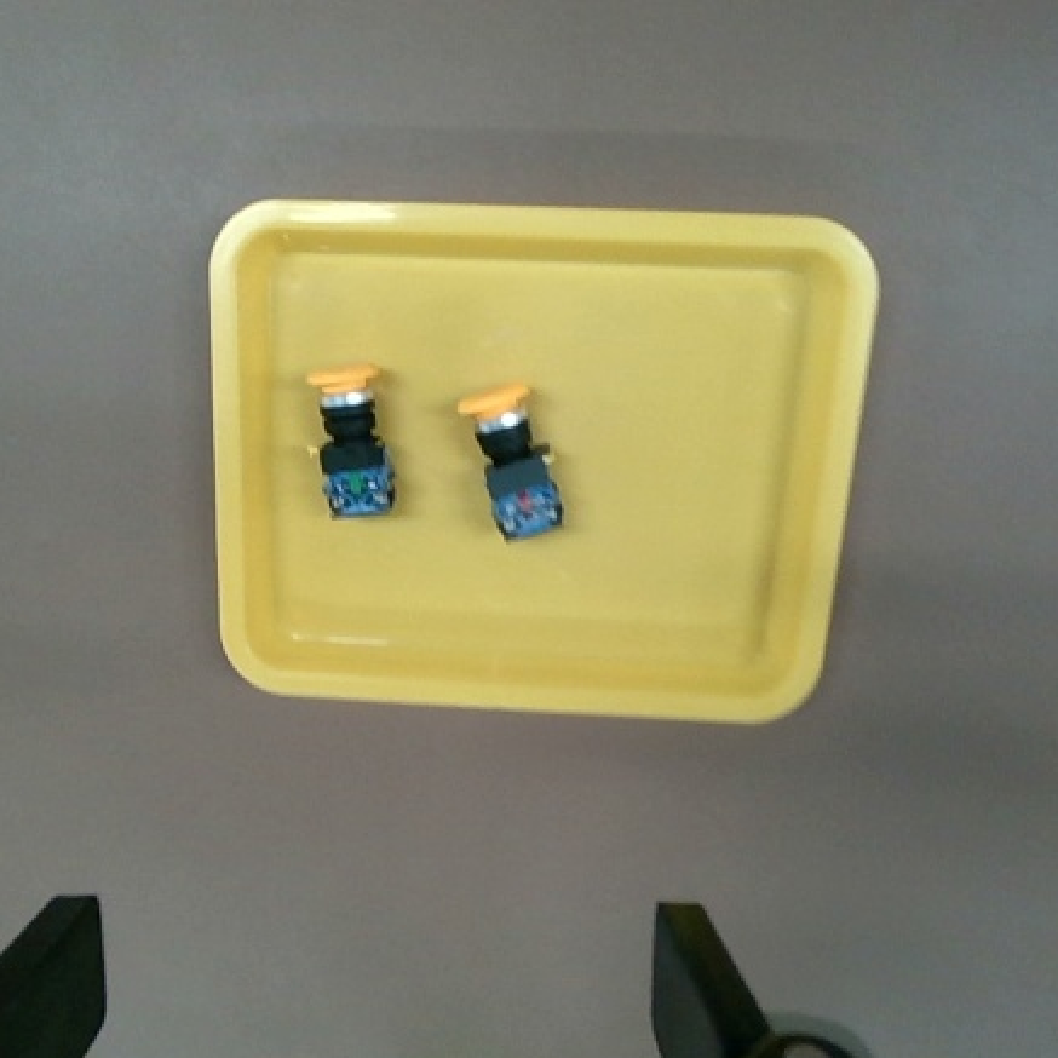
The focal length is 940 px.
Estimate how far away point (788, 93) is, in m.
0.459
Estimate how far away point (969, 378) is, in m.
0.489
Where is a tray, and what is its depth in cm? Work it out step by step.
Location: (710, 485)
Endpoints: (215, 450), (851, 472)
Size in the image = √((851 - 215)² + (472 - 450)²) = 636 px
True size ≈ 33.1 cm
Distance = focal length × true size / size in the image = 940 × 33.1 / 636 = 48.9 cm
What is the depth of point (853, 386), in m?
0.469
